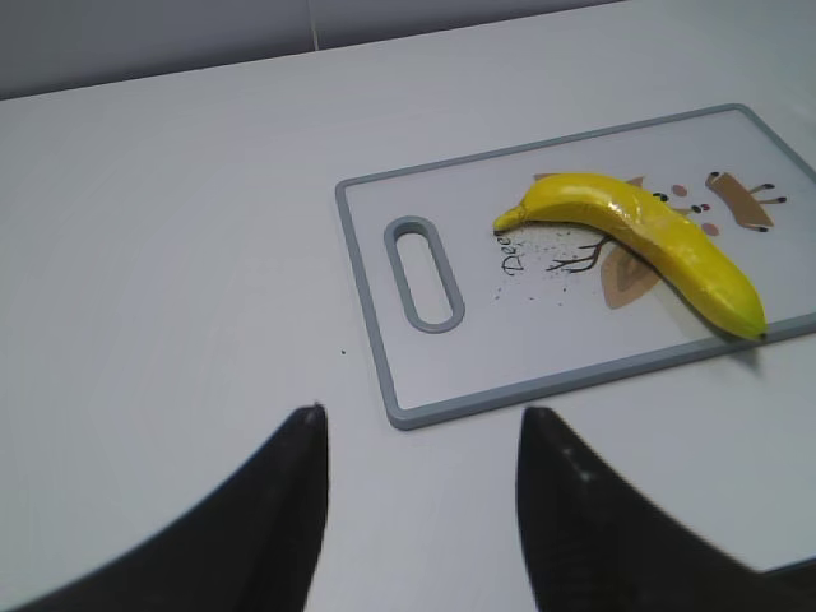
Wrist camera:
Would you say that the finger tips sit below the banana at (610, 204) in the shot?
Yes.
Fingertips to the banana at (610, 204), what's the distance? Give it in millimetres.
Approx. 359 mm.
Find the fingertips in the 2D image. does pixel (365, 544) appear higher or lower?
Lower.
